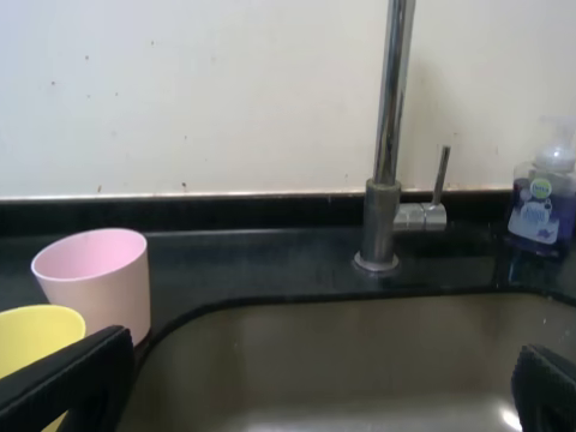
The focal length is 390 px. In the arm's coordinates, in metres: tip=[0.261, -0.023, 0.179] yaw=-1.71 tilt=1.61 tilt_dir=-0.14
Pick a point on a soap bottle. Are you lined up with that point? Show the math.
Soap bottle: at (550, 187)
Where the gripper would land if lowered straight down: below the picture
Error right in the picture ≈ 0.254 m
Error up in the picture ≈ 0.348 m
Picture right, in the arm's axes = (cos(yaw), sin(yaw)) = (cos(-1.71), sin(-1.71)) = (-0.139, -0.990)
Picture up, in the arm's axes = (-sin(yaw), cos(yaw)) = (0.990, -0.139)
Move = error right × picture right + error up × picture up = 0.254 × (-0.139, -0.990) + 0.348 × (0.990, -0.139) = (0.309, -0.300) m
Goal = tip + move = (0.261, -0.023) + (0.309, -0.300) = (0.570, -0.323) m
Length of the move = √(0.309² + (-0.300)²) = 0.431 m
Lined up (within 0.02 m)? 0.431 ≥ 0.02, so no
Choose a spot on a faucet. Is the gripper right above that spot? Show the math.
Faucet: at (390, 216)
Where the gripper would land if lowered straight down: below the picture
Error right in the picture ≈ 0.063 m
Error up in the picture ≈ 0.294 m
Picture right, in the arm's axes = (cos(yaw), sin(yaw)) = (cos(-1.71), sin(-1.71)) = (-0.139, -0.990)
Picture up, in the arm's axes = (-sin(yaw), cos(yaw)) = (0.990, -0.139)
Move = error right × picture right + error up × picture up = 0.063 × (-0.139, -0.990) + 0.294 × (0.990, -0.139) = (0.282, -0.103) m
Goal = tip + move = (0.261, -0.023) + (0.282, -0.103) = (0.543, -0.126) m
Length of the move = √(0.282² + (-0.103)²) = 0.300 m
Lined up (within 0.02 m)? 0.300 ≥ 0.02, so no
